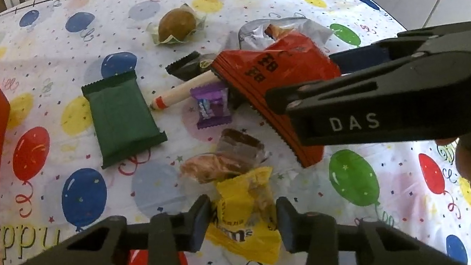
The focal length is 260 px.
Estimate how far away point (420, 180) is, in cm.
21.1
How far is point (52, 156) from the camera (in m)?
0.172
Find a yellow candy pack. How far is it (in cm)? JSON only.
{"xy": [243, 226], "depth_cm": 13.6}
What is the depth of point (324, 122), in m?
0.099
